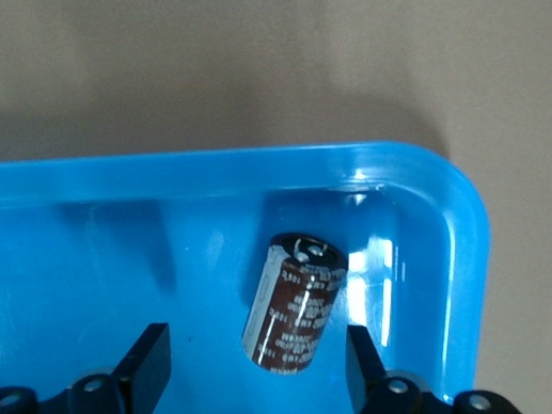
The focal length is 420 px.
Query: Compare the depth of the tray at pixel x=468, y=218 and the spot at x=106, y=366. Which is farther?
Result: Probably the spot at x=106, y=366.
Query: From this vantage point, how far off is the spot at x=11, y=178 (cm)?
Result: Somewhere near 13.4 centimetres.
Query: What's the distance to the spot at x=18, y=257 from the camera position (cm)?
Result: 17.8 centimetres from the camera.
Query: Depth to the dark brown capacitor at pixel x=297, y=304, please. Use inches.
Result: Around 5.7 inches.
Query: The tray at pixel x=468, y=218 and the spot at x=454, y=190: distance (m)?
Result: Somewhere around 0.011 metres.
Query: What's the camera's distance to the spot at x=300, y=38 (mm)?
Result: Looks like 143 millimetres.
